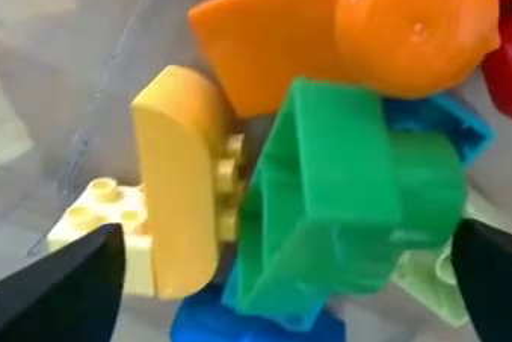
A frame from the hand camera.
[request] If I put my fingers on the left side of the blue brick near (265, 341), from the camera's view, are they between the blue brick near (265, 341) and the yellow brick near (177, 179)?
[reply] yes
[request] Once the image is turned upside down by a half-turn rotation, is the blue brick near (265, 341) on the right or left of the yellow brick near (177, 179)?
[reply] left
